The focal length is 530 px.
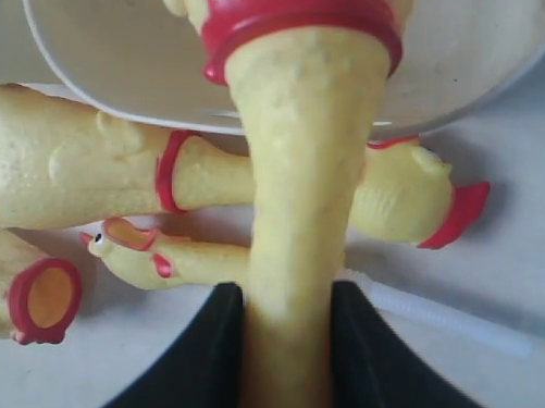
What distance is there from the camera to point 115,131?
0.898 feet

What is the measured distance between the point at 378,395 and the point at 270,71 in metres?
0.050

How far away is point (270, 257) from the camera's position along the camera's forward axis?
0.092 meters

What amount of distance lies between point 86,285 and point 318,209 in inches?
12.75

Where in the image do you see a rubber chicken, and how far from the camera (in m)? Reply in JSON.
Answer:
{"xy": [304, 178], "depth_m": 0.088}

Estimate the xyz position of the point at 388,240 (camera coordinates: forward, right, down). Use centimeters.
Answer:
(27.0, 5.9, 1.9)

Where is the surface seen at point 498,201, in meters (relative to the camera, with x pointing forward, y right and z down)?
(0.271, 0.115, -0.001)

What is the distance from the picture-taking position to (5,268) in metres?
0.326

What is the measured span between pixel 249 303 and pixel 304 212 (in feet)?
0.066

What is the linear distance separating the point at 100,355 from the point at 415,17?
0.975 ft

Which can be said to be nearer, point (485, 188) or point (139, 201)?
point (485, 188)

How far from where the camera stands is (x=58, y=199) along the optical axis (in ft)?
0.944

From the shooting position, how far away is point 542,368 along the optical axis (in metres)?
0.273

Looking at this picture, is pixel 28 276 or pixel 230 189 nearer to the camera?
pixel 230 189

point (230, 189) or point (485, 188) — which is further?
point (230, 189)

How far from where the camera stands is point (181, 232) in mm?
340

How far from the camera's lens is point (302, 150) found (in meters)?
0.087

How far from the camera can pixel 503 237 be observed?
27.2 cm
